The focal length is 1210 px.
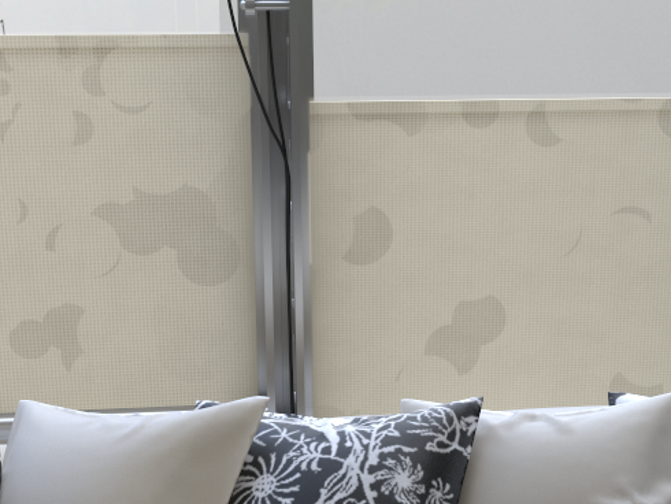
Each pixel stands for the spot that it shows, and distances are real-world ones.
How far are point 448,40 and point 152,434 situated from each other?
1829 mm

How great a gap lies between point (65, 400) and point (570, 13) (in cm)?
192

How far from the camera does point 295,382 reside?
12.3 ft

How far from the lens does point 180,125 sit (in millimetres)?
3551

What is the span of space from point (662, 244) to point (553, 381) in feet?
1.80

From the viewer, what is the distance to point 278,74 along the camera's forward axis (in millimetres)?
3578

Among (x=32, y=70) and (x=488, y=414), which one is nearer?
(x=488, y=414)

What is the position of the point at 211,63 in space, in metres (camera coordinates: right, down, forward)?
(-0.35, -0.54, 3.52)

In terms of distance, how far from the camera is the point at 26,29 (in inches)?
139

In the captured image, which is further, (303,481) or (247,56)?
(247,56)

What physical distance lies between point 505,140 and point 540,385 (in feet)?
2.61

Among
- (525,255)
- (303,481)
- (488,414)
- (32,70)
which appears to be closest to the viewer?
(303,481)

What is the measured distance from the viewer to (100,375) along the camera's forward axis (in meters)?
3.71

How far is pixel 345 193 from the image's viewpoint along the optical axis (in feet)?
11.9

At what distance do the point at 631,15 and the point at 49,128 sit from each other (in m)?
1.75

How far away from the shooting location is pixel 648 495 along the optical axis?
7.17 feet

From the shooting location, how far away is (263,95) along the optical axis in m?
3.40

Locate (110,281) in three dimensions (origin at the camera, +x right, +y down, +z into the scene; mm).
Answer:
(-667, 88, 3643)

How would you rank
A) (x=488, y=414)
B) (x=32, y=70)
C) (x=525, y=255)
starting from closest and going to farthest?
(x=488, y=414) → (x=32, y=70) → (x=525, y=255)

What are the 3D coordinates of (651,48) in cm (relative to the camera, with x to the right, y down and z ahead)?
(96, -62, 367)

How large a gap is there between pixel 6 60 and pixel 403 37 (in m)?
1.14

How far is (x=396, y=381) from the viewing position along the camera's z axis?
378cm
